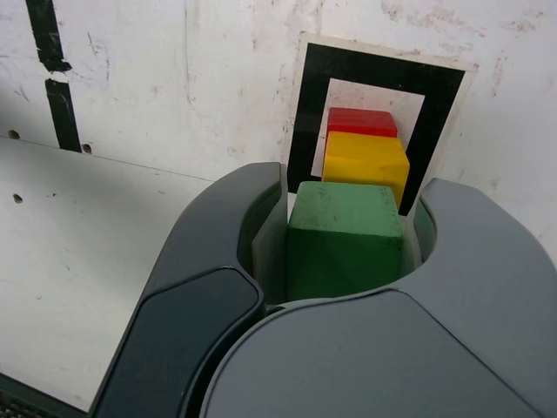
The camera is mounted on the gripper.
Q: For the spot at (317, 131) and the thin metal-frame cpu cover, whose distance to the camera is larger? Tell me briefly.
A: I can't find the thin metal-frame cpu cover in this picture.
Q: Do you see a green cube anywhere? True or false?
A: true
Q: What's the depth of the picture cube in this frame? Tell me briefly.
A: I'd need a view that shows the picture cube, and this one doesn't.
